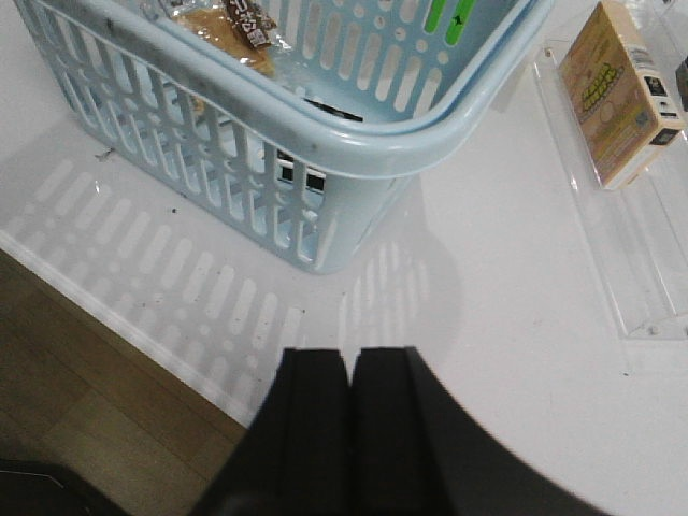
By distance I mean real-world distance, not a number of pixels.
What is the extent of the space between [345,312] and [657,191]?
12.55 inches

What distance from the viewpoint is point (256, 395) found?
1.134 ft

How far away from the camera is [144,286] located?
1.215 feet

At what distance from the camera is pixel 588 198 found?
1.556 ft

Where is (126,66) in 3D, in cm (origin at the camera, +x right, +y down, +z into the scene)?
(-11.6, -9.7, 28.8)

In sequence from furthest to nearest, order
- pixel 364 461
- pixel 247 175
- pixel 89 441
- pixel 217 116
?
pixel 89 441
pixel 247 175
pixel 217 116
pixel 364 461

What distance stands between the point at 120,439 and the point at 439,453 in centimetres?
111.4

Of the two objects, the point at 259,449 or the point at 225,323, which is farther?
the point at 225,323

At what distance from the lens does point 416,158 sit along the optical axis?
0.229 meters

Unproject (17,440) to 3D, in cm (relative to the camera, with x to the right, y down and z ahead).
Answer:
(-61.1, 36.8, 101.0)

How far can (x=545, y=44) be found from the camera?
0.564m

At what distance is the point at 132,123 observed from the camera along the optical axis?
1.140 ft

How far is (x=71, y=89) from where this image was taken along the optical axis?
0.372m

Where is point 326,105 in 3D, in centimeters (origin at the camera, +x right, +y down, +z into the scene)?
(-1.2, -11.3, 42.9)

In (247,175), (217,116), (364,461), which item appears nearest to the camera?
(364,461)

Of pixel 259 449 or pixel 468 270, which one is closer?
pixel 259 449

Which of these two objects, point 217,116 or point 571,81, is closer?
point 217,116

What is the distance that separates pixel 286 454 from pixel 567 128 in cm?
51.0

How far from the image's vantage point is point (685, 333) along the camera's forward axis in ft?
1.357

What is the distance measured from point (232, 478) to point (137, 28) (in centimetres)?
21.5

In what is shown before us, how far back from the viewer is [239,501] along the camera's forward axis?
69 millimetres

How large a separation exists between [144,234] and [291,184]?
0.144 metres

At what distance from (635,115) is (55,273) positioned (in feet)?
1.496
